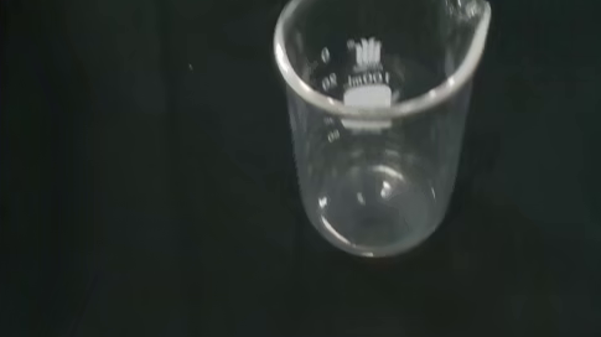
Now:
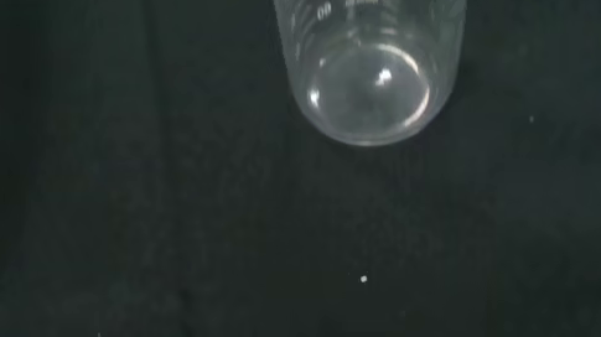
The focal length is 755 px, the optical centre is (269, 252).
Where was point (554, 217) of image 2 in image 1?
[541, 331]
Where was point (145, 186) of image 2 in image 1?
[167, 286]
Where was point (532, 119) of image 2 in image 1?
[522, 238]
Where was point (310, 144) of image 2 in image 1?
[319, 252]
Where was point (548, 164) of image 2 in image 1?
[536, 280]
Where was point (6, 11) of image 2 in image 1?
[45, 119]
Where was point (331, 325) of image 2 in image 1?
out of view
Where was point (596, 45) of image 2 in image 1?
[581, 171]
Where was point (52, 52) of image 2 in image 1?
[86, 158]
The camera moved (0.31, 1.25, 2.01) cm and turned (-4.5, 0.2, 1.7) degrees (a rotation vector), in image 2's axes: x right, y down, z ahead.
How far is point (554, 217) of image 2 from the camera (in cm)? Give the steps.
Same point in image 1: (541, 331)
Lens distortion: small
Corrected for the turn = (541, 331) rotated by (4.5, -0.2, -1.7) degrees = (538, 263)
Parallax in y = 263 − 217 = 46 px
Pixels from centre = 263 − 252 = 11 px
Depth = (focal length × move down − pixels from centre × move ahead) / parallax = (755 × 1.25 − 11 × 2.01) / 46 = (943.75 − 22.11) / 46 = 921.64 / 46 = 20.0 cm
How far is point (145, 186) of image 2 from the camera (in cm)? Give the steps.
Same point in image 1: (167, 286)
Lens distortion: small
Corrected for the turn = (167, 286) rotated by (4.5, -0.2, -1.7) degrees = (165, 230)
Parallax in y = 230 − 186 = 44 px
Pixels from centre = 230 − 252 = -22 px
Depth = (focal length × move down − pixels from centre × move ahead) / parallax = (755 × 1.25 − (-22) × 2.01) / 44 = (943.75 − (-44.22)) / 44 = 987.97 / 44 = 22.5 cm
